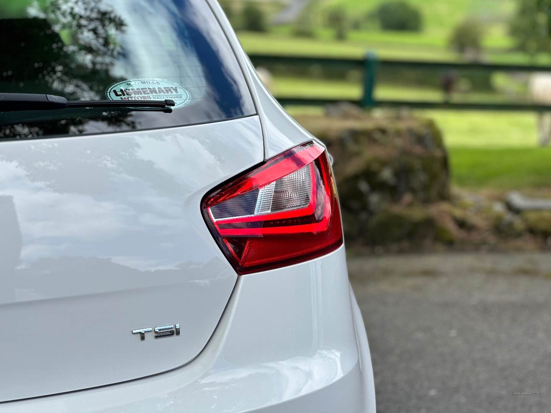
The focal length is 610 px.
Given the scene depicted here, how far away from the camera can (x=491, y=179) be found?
6.39m

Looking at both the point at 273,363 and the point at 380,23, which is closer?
the point at 273,363

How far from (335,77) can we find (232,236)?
14.7 m

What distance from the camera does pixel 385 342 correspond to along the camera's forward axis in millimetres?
3370

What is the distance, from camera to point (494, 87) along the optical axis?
1868 centimetres

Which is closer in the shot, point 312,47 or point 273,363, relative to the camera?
point 273,363

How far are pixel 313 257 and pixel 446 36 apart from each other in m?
37.4

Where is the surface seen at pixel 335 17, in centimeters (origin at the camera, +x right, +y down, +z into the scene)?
(329, -1039, 3349)

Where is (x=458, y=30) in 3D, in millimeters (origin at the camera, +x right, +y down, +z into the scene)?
(10587, -10232, 35331)

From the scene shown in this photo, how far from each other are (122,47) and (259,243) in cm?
75

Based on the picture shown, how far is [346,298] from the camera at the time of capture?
157 cm

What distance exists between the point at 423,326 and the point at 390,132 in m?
1.99

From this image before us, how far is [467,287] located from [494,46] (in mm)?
31472

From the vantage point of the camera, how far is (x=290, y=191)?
1.50 m

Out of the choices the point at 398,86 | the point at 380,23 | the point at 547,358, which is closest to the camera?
the point at 547,358

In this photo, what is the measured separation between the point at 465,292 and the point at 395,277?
1.69 ft

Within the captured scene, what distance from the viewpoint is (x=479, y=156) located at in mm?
7836

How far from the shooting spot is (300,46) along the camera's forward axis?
25.7 meters

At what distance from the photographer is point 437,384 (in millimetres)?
2908

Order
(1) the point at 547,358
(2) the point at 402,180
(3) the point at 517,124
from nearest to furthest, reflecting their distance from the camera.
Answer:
(1) the point at 547,358 < (2) the point at 402,180 < (3) the point at 517,124

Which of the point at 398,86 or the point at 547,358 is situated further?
the point at 398,86

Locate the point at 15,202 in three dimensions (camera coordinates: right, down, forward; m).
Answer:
(-0.54, -0.01, 1.26)

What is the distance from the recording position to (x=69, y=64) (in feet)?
6.22
